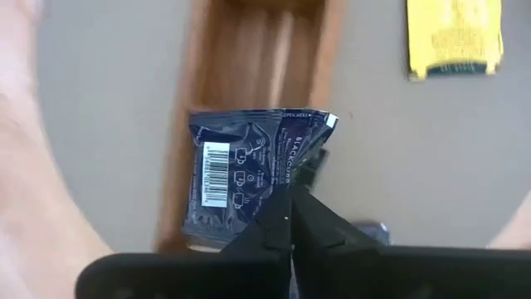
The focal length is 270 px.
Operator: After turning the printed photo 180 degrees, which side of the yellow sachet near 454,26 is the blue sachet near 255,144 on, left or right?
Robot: Right
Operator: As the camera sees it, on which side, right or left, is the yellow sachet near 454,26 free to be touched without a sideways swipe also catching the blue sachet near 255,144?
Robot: Right
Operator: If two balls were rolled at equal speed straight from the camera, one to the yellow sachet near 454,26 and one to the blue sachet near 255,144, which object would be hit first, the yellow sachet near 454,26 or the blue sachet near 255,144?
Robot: The blue sachet
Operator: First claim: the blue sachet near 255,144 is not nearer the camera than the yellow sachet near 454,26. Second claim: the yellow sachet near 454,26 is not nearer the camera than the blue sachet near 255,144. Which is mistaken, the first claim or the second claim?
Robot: The first claim
